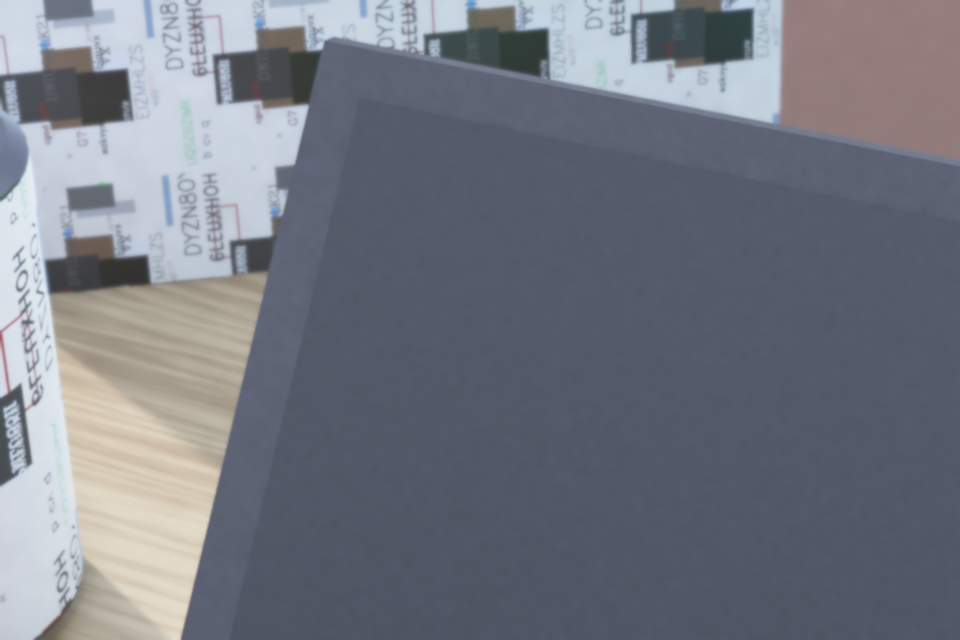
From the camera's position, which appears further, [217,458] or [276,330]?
[217,458]

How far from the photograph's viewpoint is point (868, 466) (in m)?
0.41

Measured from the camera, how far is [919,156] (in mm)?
413

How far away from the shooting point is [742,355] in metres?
0.42

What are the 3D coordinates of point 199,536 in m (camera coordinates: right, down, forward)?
(-0.063, 0.048, 0.632)

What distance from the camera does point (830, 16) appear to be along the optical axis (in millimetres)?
1104

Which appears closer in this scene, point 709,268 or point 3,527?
point 709,268

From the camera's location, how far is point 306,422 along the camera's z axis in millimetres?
449

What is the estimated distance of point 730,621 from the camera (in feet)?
1.37

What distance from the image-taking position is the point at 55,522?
591 millimetres

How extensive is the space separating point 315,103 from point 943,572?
127mm

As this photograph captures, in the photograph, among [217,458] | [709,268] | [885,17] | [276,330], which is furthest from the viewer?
[885,17]

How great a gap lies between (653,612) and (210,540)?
0.252 ft

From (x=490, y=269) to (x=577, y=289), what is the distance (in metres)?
0.01

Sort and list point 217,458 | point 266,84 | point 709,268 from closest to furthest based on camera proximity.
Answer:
point 709,268 → point 217,458 → point 266,84

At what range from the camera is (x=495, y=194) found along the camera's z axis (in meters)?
0.44

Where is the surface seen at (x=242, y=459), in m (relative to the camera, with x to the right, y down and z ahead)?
(-0.038, 0.022, 0.454)

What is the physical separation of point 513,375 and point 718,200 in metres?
0.04

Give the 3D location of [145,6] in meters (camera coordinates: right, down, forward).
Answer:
(-0.082, -0.077, 0.691)

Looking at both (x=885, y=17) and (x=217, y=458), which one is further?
(x=885, y=17)

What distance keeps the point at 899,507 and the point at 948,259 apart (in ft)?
0.12

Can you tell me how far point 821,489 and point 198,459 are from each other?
27.1cm

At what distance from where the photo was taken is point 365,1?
69.9 centimetres
